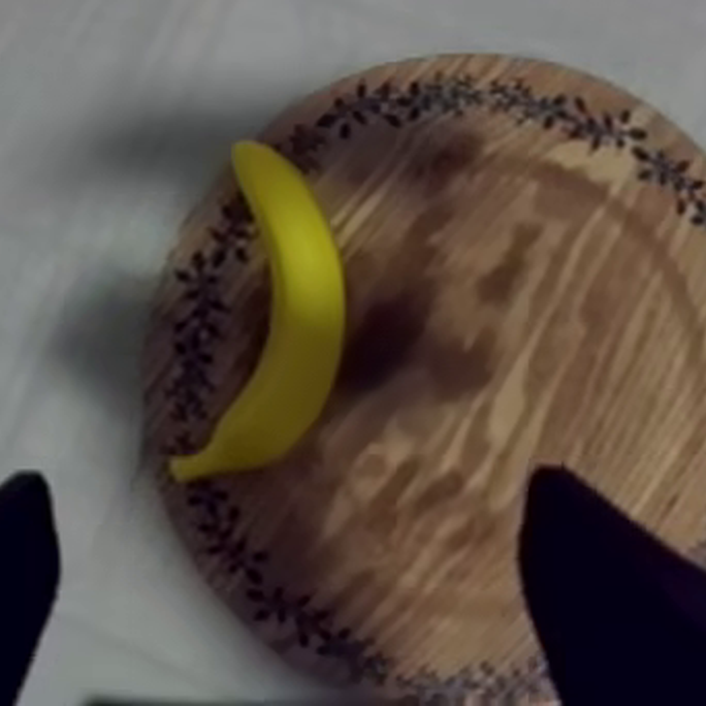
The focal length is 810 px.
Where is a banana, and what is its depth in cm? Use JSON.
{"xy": [271, 415], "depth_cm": 34.0}
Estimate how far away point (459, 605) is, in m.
0.357
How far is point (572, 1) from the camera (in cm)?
36.5
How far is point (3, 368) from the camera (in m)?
0.378
